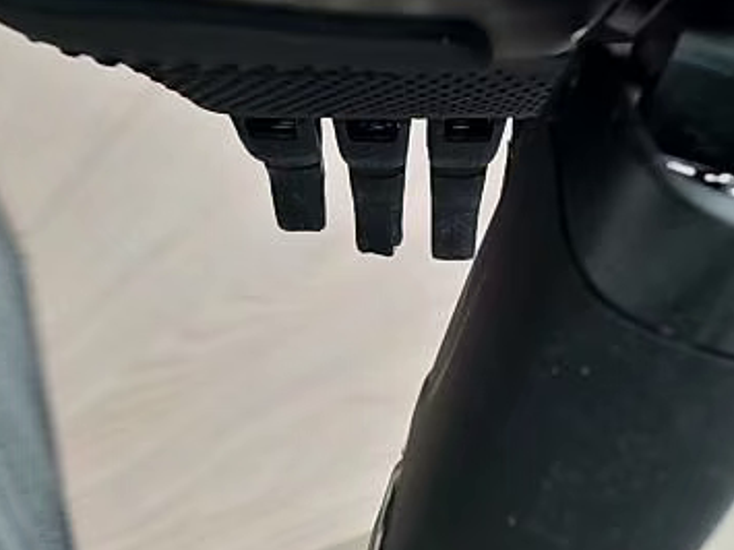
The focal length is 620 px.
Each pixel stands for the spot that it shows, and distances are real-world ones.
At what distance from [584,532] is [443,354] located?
0.091 feet

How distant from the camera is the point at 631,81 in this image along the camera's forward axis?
5.6cm

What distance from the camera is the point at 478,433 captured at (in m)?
0.077

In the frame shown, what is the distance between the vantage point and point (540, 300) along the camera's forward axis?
66 mm

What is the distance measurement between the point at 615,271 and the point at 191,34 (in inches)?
1.88

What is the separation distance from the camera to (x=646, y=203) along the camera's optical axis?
0.056 m

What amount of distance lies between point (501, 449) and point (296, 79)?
0.163ft

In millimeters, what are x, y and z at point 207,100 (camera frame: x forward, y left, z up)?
(77, 19, 21)

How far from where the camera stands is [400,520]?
0.313 ft

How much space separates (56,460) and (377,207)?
1.573 ft

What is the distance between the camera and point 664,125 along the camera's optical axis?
0.056 meters

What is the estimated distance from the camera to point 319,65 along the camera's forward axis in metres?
0.066

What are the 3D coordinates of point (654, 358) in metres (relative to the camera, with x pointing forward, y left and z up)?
(0.063, -0.030, -0.009)

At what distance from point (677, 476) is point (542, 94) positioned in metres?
0.046

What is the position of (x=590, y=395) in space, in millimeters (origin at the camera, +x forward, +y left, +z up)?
(68, -24, -13)

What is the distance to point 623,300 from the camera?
61 millimetres

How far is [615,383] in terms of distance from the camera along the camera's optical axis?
6.6 centimetres
